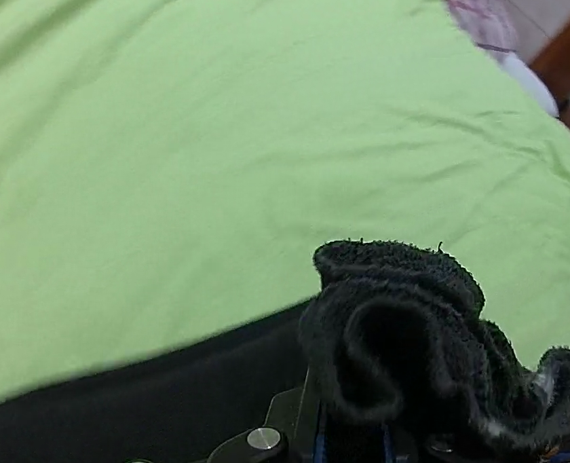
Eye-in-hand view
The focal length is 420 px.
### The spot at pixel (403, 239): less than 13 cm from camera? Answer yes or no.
no

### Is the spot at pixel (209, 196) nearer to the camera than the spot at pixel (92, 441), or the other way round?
spot at pixel (92, 441)

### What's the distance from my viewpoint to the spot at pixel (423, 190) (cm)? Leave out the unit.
28.7

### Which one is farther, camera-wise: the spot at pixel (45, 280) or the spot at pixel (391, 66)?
spot at pixel (391, 66)

